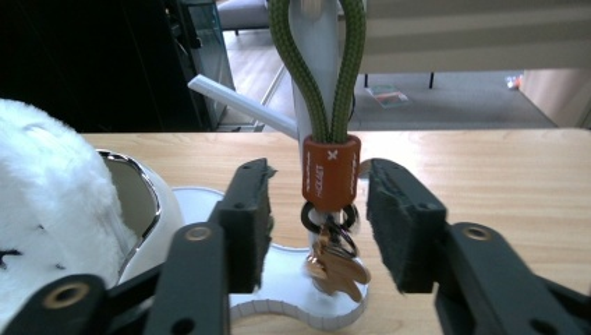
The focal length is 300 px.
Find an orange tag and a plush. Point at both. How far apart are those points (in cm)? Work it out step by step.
Orange tag: pixel (329, 159), depth: about 12.5 cm
Plush: pixel (66, 236), depth: about 13.8 cm
Gap across the image: about 12.4 cm
Depth gap = 13.8 - 12.5 = 1.3 cm
Total distance = sqrt(gap across the image^2 + depth gap^2) = sqrt(12.4^2 + 1.3^2) = 12.5 cm
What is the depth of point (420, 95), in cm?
188.9
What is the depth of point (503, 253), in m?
0.062
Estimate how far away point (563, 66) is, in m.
1.301
